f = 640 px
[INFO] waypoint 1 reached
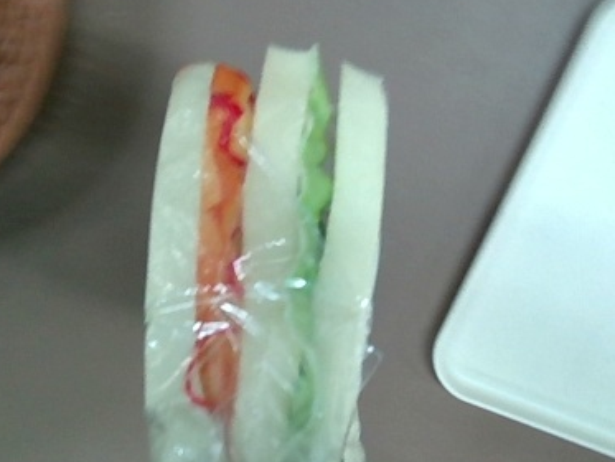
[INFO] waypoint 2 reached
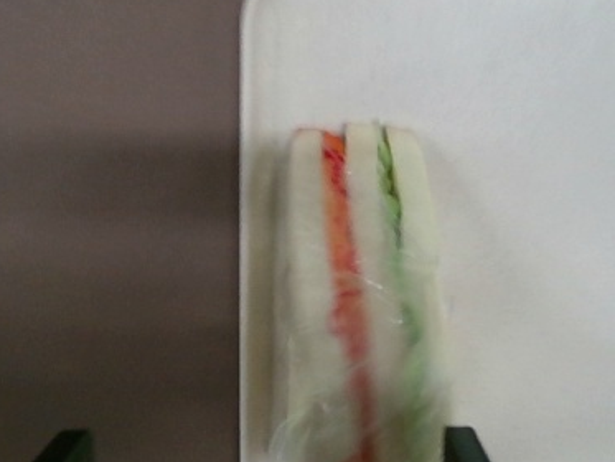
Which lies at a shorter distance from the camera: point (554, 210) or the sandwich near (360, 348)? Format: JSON {"answer": "sandwich near (360, 348)"}
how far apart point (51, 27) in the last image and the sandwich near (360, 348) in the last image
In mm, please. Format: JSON {"answer_mm": 180}
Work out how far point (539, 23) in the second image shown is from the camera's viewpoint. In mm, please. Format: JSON {"answer_mm": 230}
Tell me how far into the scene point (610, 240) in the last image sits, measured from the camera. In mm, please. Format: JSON {"answer_mm": 242}
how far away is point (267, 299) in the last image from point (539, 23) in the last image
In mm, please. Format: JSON {"answer_mm": 150}
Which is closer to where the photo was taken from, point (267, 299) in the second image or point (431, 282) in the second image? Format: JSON {"answer": "point (431, 282) in the second image"}
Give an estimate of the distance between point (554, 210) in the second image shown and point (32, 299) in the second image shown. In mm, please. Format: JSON {"answer_mm": 219}
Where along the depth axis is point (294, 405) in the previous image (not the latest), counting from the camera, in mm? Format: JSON {"answer_mm": 104}
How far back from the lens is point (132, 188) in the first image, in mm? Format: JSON {"answer_mm": 393}
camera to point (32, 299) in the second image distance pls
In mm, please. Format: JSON {"answer_mm": 279}
